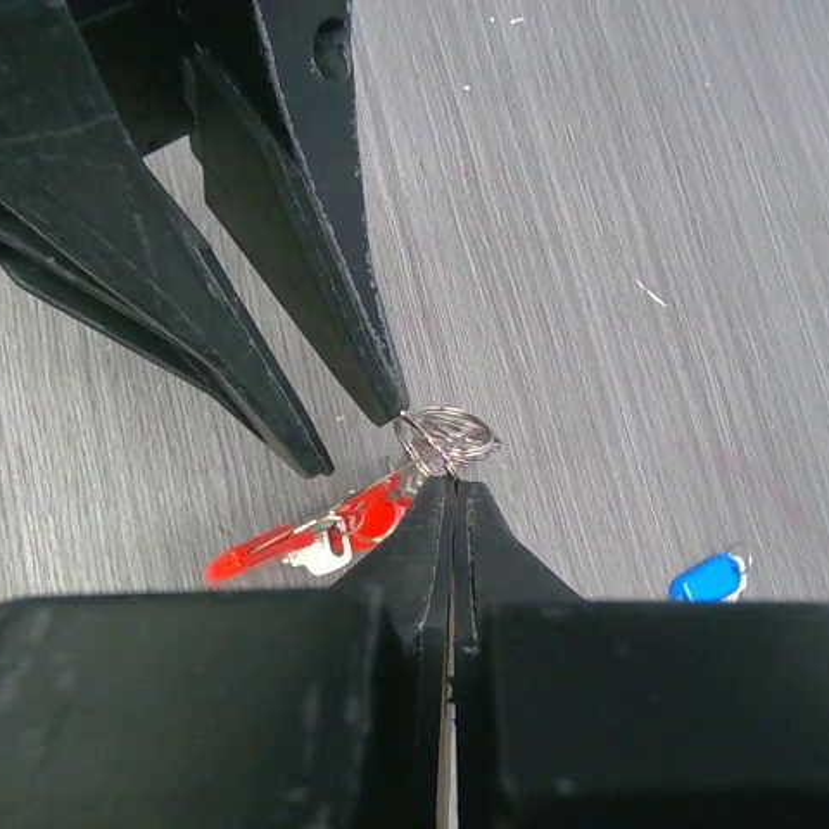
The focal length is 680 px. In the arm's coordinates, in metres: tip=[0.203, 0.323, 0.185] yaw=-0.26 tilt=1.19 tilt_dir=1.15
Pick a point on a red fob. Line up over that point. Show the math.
Red fob: pixel (270, 550)
Where the gripper would land: (325, 550)
Error right in the image ≈ -0.024 m
Error up in the image ≈ 0.000 m
Image right, in the arm's axes = (cos(yaw), sin(yaw)) = (cos(-0.26), sin(-0.26)) = (0.966, -0.257)
Image up, in the arm's axes = (-sin(yaw), cos(yaw)) = (0.257, 0.966)
Move = error right * image right + error up * image up = -0.024 * (0.966, -0.257) + 0.000 * (0.257, 0.966) = (-0.023, 0.006) m
Goal = tip + move = (0.203, 0.323) + (-0.023, 0.006) = (0.180, 0.329) m
Length of the move = sqrt((-0.023)^2 + 0.006^2) = 0.024 m
Lined up before the move (within 0.02 m)? 0.024 >= 0.02, so no
